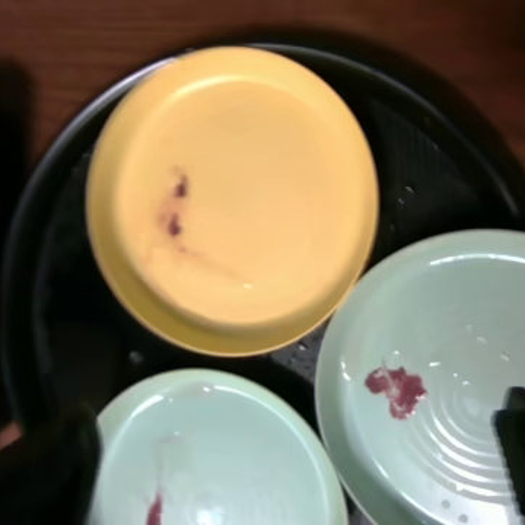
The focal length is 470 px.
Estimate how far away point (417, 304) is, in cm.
27.6
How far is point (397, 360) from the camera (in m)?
0.279
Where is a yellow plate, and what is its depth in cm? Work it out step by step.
Location: (234, 183)
Opposite edges: (126, 306), (337, 95)
Size in pixels = sqrt((337 - 126)^2 + (306 - 95)^2) = 298 px
Actual size ≈ 18.9 cm
Distance from the camera = focal length * actual size / size in pixels = 470 * 18.9 / 298 = 29.8 cm
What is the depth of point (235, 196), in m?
0.306
